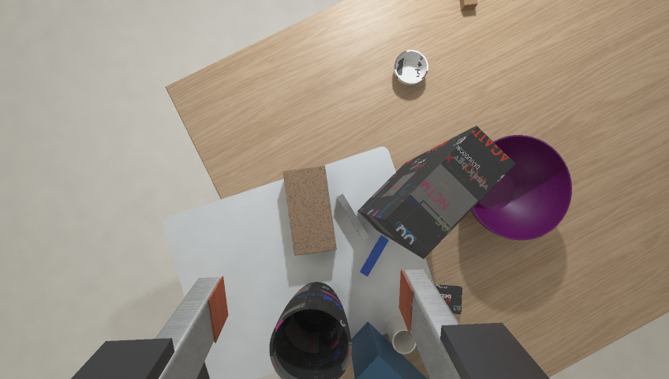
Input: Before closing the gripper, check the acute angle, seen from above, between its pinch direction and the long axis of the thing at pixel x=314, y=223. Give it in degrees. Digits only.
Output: 84
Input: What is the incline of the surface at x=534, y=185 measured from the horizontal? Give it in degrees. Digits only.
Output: 51
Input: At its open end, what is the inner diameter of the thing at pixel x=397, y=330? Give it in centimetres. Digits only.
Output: 3
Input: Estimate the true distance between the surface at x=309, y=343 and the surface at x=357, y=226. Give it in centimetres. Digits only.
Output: 19
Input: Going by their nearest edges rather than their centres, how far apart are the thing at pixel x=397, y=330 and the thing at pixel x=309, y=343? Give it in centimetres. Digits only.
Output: 8
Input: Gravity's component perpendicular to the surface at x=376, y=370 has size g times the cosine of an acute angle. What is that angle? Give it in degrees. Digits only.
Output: 0
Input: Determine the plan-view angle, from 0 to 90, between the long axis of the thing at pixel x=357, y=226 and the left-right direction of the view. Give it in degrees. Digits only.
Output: 59
